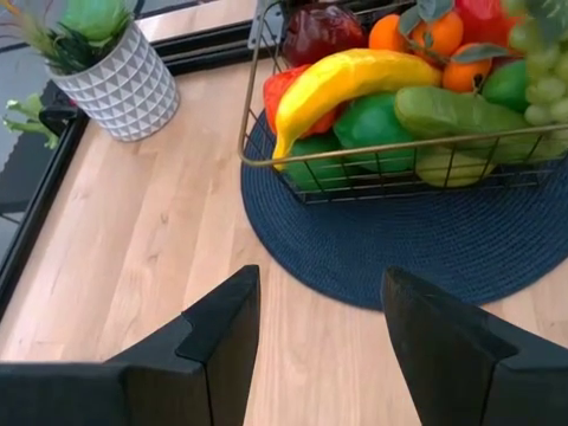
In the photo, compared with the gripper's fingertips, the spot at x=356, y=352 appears lower.
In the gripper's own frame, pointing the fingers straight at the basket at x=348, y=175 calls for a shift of 5 centimeters right and 3 centimeters down.
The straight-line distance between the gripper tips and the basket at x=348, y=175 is 25 centimeters.
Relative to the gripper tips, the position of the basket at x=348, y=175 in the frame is higher.
